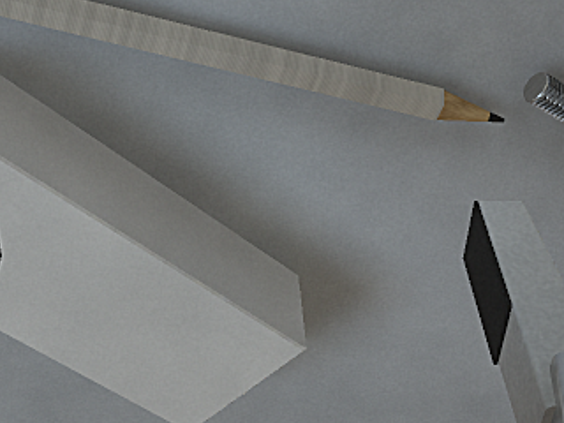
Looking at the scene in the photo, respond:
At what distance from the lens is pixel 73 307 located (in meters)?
0.228

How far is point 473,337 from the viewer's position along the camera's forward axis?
28.6 centimetres

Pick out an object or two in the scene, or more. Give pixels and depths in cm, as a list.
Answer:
- block (71, 242): 21.4 cm
- pencil (171, 39): 20.4 cm

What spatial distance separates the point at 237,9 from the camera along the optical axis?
8.25 inches

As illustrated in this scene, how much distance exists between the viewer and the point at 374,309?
0.275 metres

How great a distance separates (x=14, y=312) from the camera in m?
0.228

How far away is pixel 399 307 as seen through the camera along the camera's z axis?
0.904 feet

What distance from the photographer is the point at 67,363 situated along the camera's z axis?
0.791 ft
